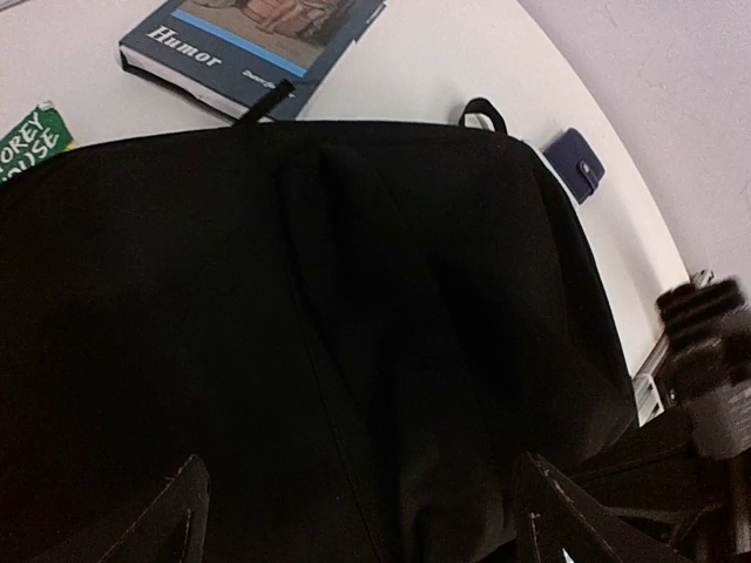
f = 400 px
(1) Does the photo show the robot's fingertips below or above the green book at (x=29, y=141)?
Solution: Below
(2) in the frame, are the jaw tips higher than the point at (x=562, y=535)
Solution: Yes
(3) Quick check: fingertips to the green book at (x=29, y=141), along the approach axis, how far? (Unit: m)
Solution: 0.174 metres
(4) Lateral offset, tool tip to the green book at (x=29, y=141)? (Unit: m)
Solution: Left: 0.253 metres
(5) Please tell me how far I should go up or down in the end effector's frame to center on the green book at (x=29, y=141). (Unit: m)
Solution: Up: 0.085 metres
